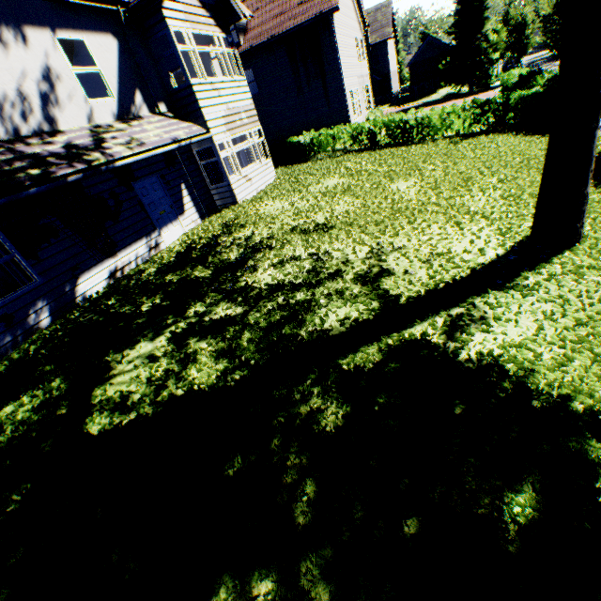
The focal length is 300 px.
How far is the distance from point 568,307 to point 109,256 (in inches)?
425

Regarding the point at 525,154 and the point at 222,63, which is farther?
the point at 222,63

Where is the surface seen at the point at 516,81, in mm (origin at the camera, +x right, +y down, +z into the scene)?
(14541, -14731, 20188)

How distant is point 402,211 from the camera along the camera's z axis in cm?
890

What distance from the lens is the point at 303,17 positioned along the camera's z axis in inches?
735

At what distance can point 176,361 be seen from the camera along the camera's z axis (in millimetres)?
5105

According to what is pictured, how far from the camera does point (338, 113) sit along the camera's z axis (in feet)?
68.8

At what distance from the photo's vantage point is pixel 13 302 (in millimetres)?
6906

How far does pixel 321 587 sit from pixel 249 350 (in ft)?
10.1

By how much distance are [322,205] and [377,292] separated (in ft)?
20.2

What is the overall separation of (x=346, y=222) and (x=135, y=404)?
23.2ft

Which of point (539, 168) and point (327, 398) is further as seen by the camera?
point (539, 168)

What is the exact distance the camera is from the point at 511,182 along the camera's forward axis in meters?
9.29

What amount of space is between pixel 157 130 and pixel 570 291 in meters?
11.6

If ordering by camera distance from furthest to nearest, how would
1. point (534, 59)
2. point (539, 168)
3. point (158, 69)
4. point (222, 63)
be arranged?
point (534, 59)
point (222, 63)
point (158, 69)
point (539, 168)

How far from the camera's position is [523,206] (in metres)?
7.83

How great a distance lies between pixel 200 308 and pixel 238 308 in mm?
926

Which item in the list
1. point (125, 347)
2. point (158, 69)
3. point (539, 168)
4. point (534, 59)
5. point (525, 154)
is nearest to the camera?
point (125, 347)

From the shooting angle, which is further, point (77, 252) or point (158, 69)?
point (158, 69)

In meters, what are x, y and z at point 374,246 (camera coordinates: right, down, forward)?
(1.82, -1.33, 7.40)

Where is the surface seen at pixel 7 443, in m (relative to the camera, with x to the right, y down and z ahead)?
(-4.27, 2.09, 4.38)

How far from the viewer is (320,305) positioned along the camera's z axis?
5516 millimetres

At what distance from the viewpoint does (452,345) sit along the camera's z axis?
4348 millimetres
